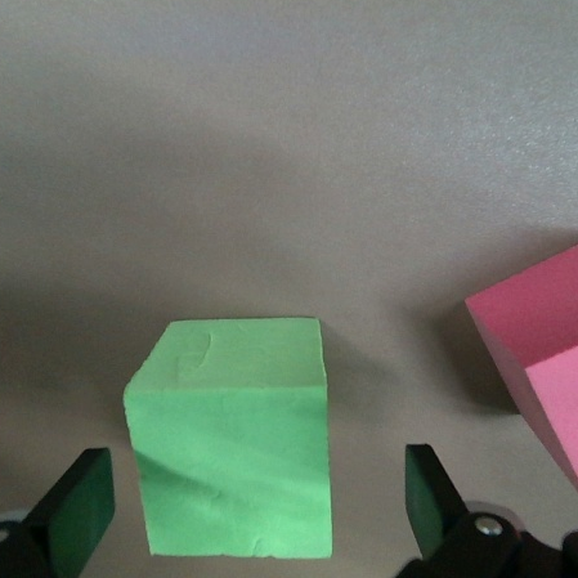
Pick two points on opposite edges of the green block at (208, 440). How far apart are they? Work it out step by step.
Actual size ≈ 5.7 cm
Opposite edges: (133, 443), (326, 436)
Size in the image = √((326 - 133)² + (443 - 436)²) = 193 px
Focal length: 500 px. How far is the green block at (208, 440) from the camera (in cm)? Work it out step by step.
Depth = focal length · actual size / size in the image = 500 · 5.7 / 193 = 14.8 cm
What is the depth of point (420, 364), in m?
0.20
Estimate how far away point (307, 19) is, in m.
0.17
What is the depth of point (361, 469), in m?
0.22
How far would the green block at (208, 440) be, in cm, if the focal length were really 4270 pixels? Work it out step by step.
Depth = focal length · actual size / size in the image = 4270 · 5.7 / 193 = 126.1 cm
